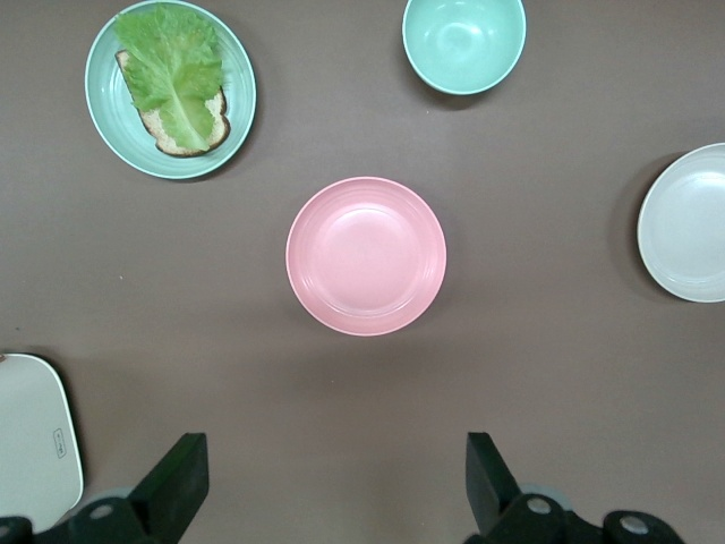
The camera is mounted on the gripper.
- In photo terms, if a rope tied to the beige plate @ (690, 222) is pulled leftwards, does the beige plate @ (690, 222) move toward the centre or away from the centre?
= toward the centre
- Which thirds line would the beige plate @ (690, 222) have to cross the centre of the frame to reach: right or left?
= left
